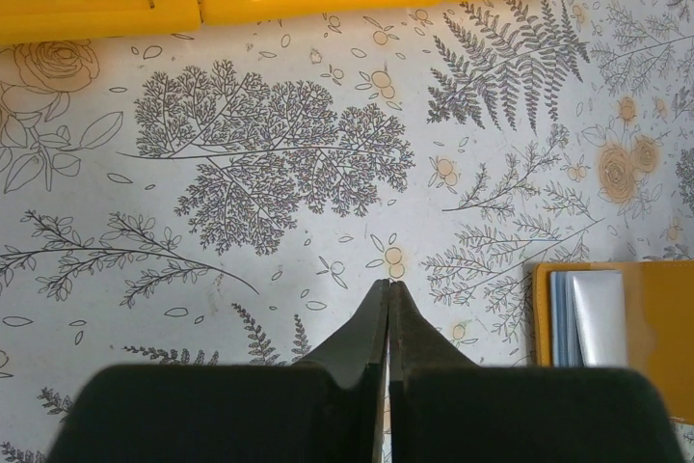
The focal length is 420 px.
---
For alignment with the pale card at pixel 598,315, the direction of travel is right.
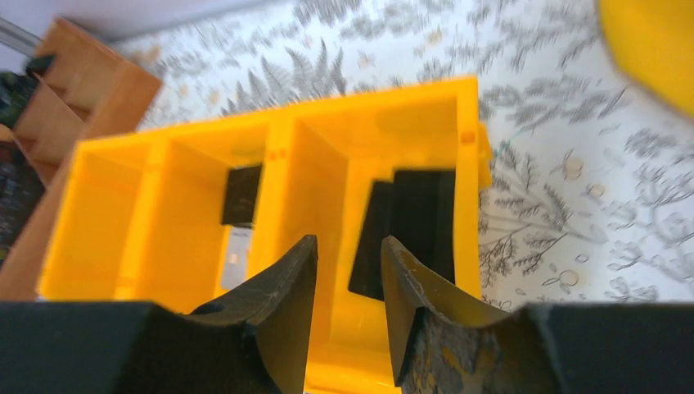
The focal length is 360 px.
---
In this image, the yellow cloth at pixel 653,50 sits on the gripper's right.
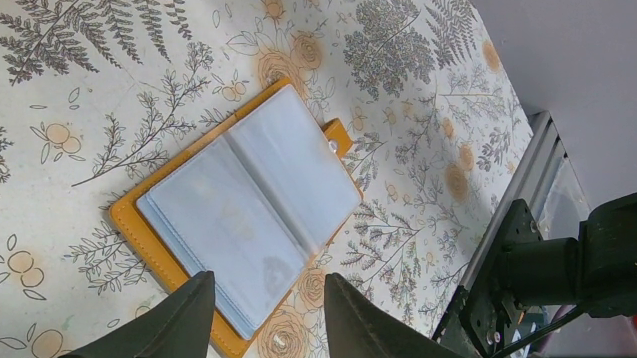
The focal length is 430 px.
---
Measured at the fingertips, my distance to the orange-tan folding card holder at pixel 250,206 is 10.1cm.
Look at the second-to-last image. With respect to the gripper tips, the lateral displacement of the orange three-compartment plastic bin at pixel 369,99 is 1.2cm to the right.
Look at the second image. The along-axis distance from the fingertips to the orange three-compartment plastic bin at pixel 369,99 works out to 9.4cm.
